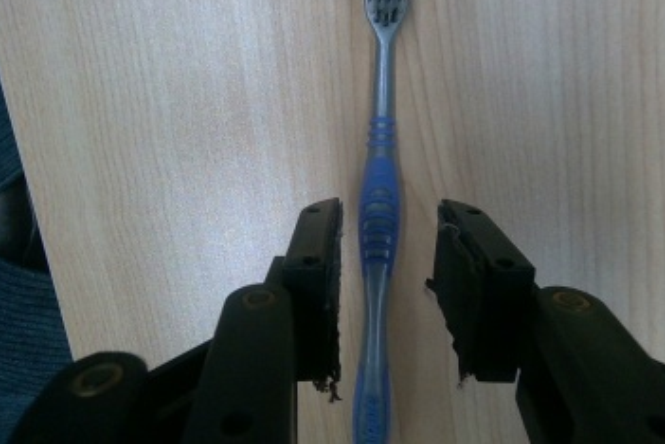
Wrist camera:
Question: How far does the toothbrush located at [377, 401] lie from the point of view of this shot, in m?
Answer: Approx. 0.14 m

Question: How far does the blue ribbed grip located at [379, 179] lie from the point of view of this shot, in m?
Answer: Approx. 0.13 m

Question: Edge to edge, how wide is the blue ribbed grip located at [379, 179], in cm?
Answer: Approx. 1 cm

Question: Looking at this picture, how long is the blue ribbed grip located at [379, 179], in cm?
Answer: Approx. 5 cm

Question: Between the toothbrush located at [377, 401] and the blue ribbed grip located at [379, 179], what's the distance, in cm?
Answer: Approx. 8 cm

